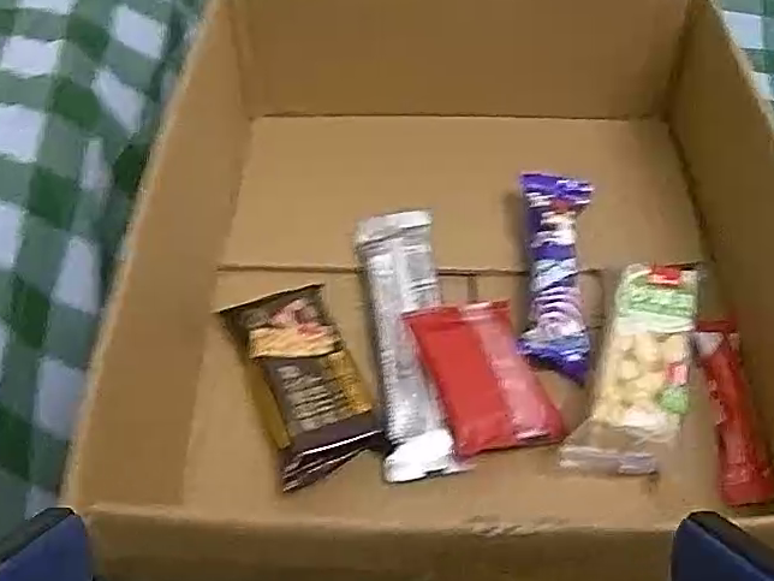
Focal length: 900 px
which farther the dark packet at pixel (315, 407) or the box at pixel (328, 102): box
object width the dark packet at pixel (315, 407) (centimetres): 4.8
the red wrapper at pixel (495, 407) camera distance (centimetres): 38.4
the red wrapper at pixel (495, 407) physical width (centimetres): 4.3
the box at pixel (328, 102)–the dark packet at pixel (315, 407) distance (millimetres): 229
